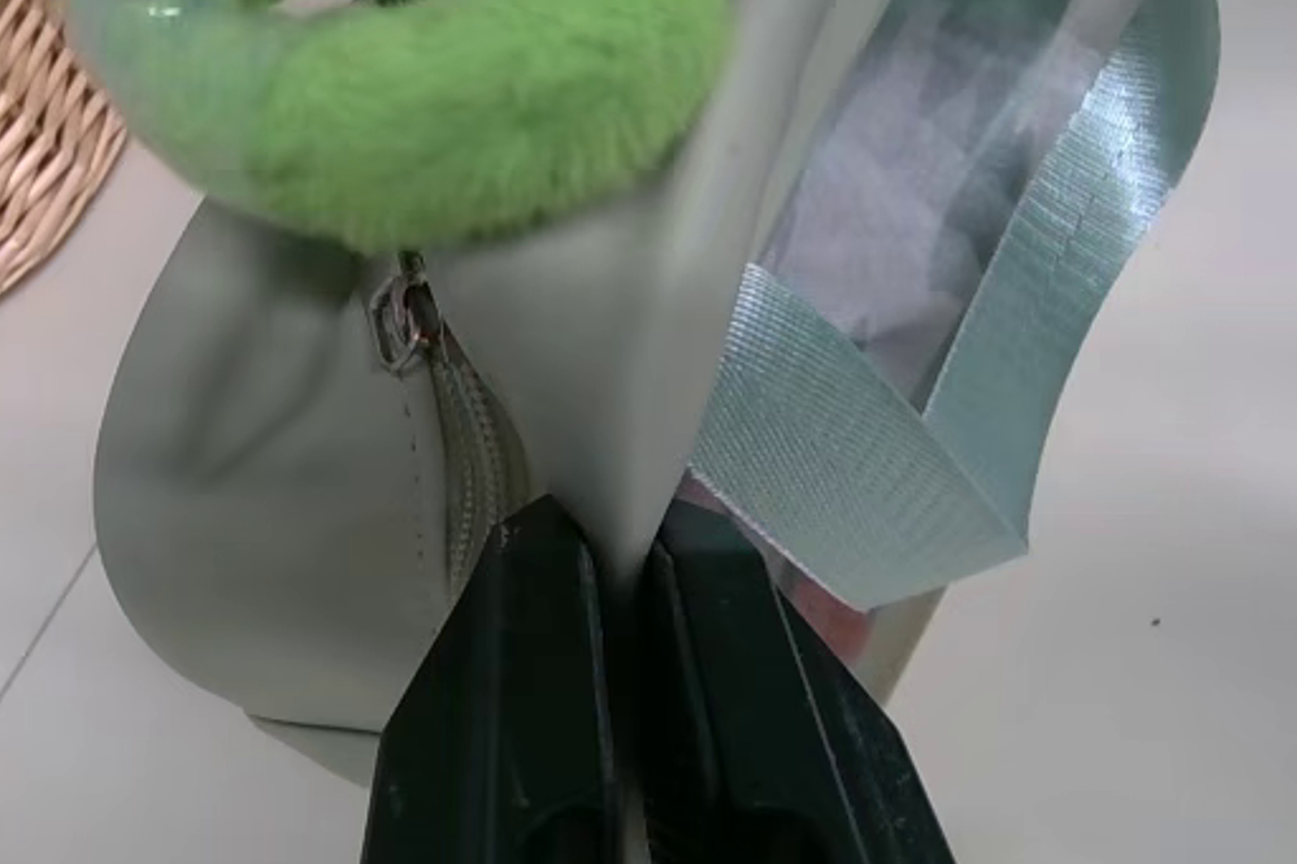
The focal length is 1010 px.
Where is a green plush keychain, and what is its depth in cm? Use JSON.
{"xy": [543, 54], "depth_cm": 7.1}
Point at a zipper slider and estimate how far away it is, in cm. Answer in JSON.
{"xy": [406, 328], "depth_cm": 10.8}
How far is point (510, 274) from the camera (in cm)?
7.8
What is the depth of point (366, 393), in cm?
11.4
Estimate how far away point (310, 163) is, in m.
0.07
